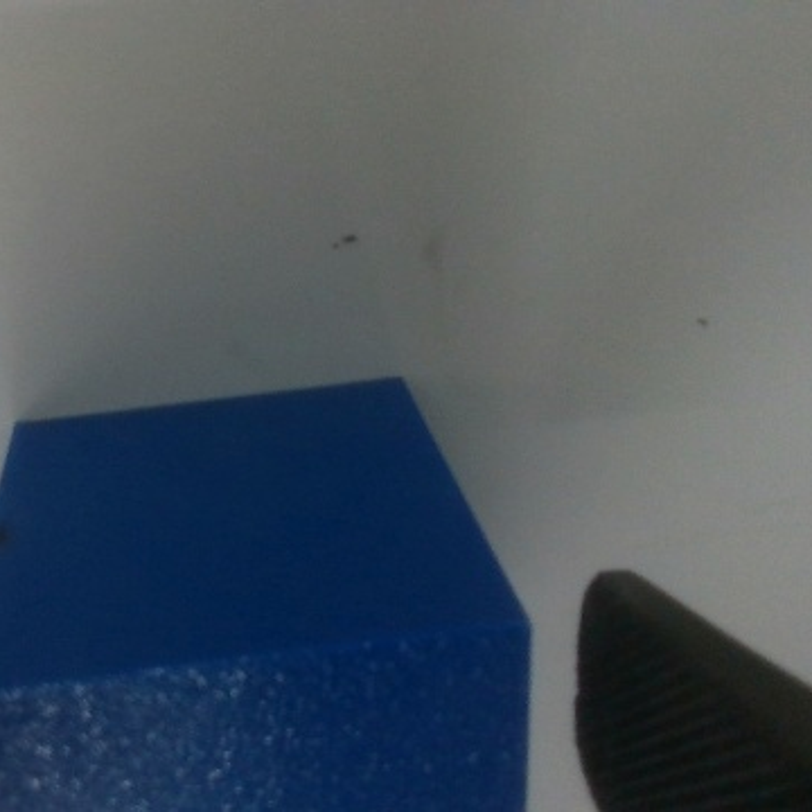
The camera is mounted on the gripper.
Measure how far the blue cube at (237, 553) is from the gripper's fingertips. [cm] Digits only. 2.3
